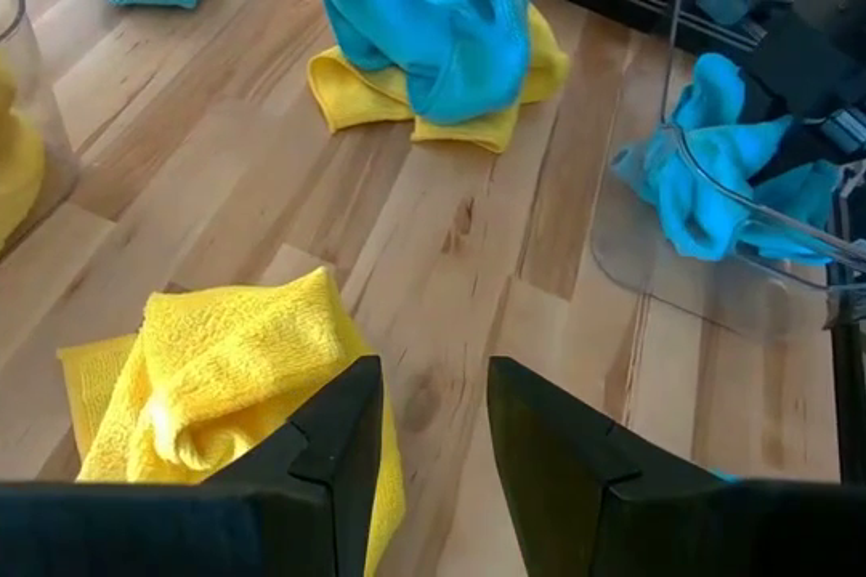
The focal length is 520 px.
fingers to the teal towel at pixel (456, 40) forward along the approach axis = 271 millimeters
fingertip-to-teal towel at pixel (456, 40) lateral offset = 29 millimeters right
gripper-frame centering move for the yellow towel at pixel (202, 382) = 88 millimeters left, 51 millimeters down
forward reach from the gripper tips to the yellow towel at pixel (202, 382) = 89 millimeters
